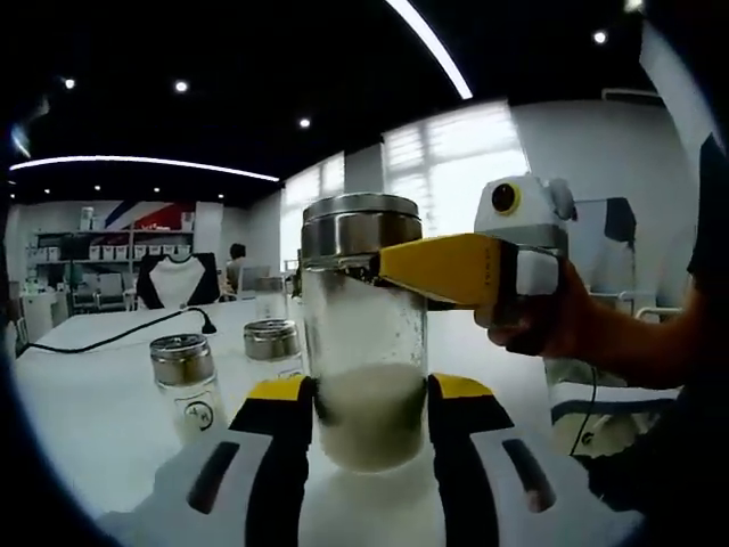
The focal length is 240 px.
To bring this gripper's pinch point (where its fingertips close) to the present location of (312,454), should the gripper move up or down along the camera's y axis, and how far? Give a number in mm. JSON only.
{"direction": "down", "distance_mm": 76}

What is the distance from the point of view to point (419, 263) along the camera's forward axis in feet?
0.278

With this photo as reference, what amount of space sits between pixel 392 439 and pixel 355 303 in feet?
0.209

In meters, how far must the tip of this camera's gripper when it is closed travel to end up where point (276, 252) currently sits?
4.421

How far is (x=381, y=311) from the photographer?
0.291ft

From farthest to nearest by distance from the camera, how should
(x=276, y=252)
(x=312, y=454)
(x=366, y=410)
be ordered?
1. (x=276, y=252)
2. (x=312, y=454)
3. (x=366, y=410)

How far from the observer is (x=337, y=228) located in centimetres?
8.8

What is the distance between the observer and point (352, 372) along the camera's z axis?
8.8cm

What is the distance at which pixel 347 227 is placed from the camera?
0.087 meters

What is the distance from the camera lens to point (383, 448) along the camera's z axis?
87 millimetres

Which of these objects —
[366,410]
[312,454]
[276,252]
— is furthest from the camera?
[276,252]

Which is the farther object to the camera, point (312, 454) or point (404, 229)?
point (312, 454)

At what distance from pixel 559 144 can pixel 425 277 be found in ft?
8.546

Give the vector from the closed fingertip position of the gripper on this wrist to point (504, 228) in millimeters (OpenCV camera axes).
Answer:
(91, -81, 18)

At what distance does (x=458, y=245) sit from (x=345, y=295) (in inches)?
1.85

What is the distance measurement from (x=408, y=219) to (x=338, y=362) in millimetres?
64

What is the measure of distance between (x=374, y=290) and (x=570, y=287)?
0.133m

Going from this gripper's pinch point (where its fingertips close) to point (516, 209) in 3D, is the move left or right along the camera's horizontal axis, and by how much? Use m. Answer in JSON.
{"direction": "right", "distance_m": 0.099}

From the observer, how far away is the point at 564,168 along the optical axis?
153.0 centimetres

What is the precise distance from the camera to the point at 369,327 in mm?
88

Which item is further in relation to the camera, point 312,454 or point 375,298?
point 312,454

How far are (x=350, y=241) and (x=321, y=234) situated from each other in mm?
12

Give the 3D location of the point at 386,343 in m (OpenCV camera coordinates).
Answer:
(0.006, 0.026, 0.089)

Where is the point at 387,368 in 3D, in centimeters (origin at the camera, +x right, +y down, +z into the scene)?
(0.6, 3.7, 8.9)

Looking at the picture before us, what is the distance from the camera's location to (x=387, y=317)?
8.9 cm

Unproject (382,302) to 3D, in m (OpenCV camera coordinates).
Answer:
(0.004, 0.010, 0.089)

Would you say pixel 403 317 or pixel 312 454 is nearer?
pixel 403 317
